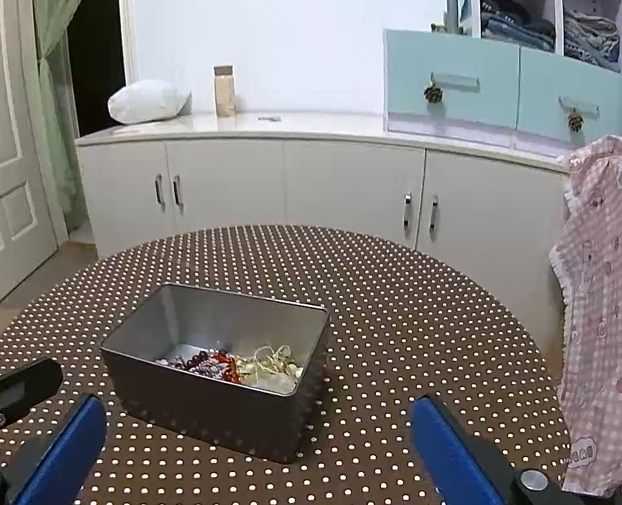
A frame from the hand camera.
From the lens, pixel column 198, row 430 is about 0.246 meters away.
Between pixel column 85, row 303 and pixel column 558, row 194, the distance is 1.057 meters.
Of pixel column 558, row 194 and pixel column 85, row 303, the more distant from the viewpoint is pixel column 558, row 194.
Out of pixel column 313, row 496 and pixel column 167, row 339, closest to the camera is pixel column 313, row 496.
